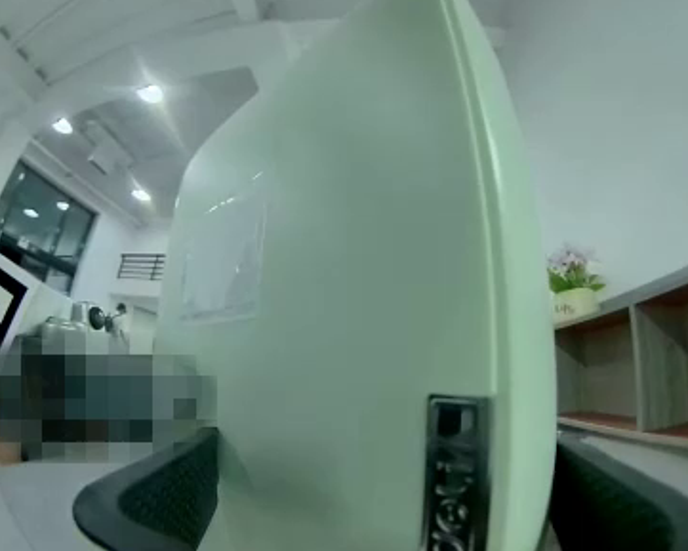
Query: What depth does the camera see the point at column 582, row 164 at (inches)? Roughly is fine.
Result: 25 in.
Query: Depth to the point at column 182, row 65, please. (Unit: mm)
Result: 1580 mm.
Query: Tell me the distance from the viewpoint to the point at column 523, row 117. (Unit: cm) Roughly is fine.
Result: 102 cm.
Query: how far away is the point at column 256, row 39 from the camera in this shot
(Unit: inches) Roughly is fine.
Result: 55 in.
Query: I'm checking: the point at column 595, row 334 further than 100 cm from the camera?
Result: No.
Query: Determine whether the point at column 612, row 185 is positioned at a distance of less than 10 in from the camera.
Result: No.
